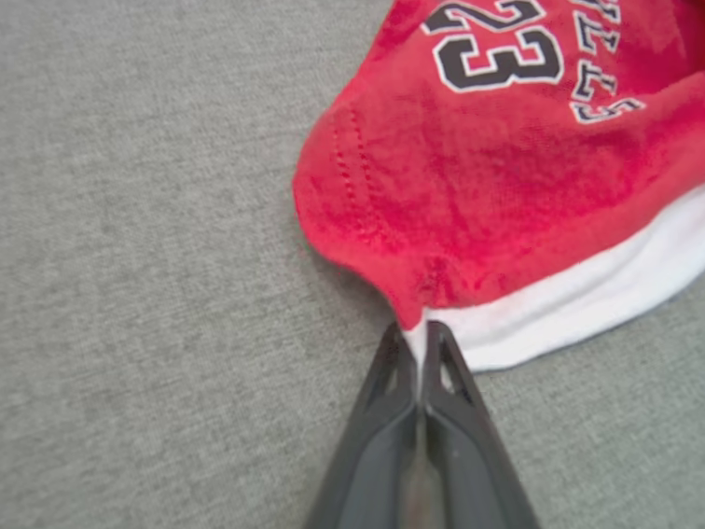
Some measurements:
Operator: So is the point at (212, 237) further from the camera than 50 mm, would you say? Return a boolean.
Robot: True
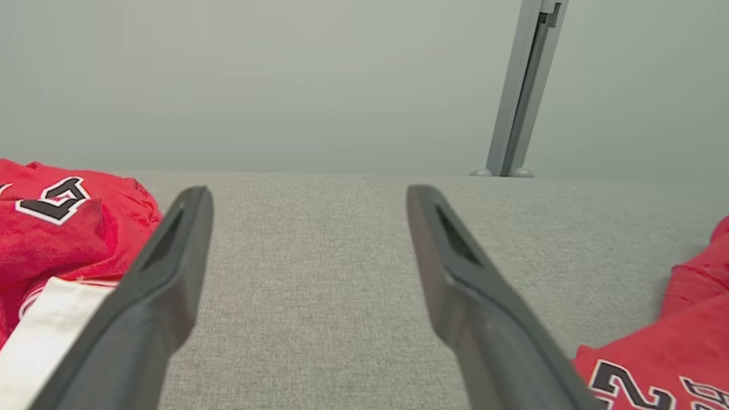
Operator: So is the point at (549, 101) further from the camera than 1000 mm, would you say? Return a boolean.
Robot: False
